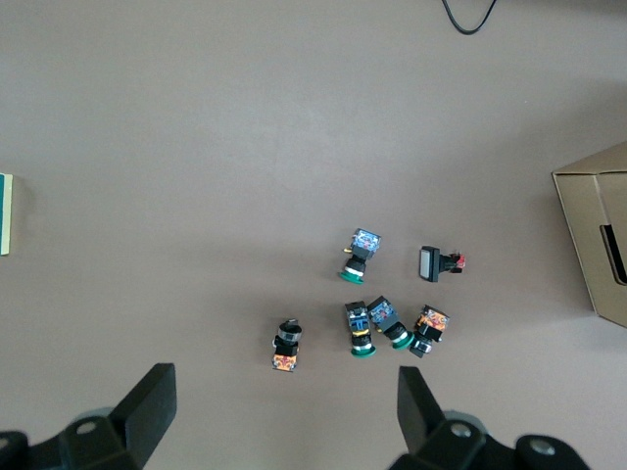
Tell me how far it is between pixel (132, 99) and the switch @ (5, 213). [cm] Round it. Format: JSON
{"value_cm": 25}
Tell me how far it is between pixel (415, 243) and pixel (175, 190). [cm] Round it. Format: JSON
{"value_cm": 37}
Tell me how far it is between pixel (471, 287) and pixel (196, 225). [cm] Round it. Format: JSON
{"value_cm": 43}
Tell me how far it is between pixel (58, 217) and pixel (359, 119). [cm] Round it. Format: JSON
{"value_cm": 47}
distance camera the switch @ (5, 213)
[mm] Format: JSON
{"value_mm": 545}
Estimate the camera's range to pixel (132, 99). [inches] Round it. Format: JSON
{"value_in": 21}
